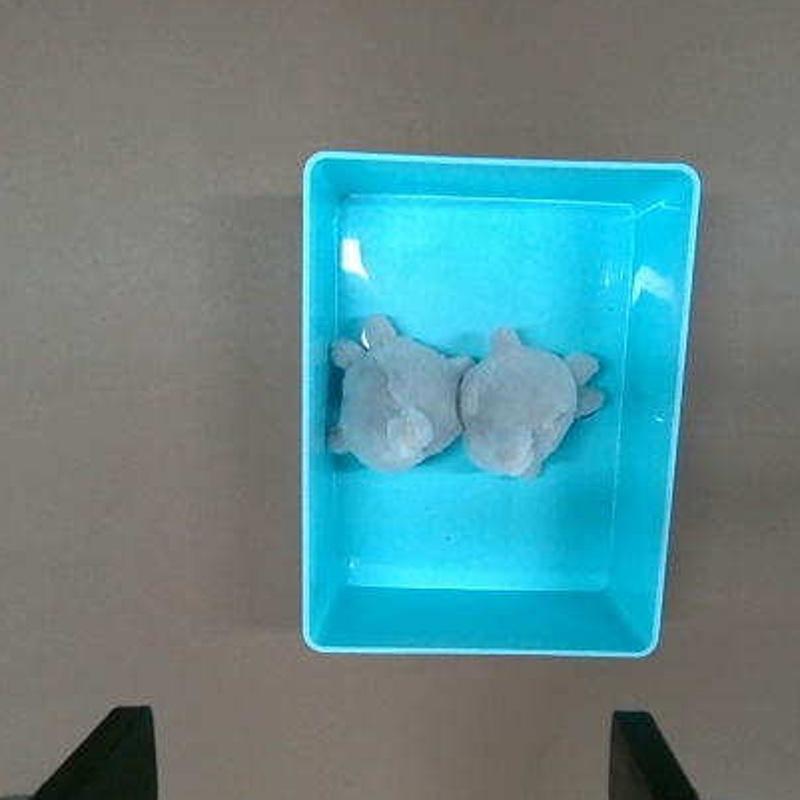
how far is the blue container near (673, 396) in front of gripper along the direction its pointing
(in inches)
13.6
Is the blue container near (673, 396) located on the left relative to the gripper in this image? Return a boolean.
False
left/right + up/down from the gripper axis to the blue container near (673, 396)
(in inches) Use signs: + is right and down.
6.6, -3.0
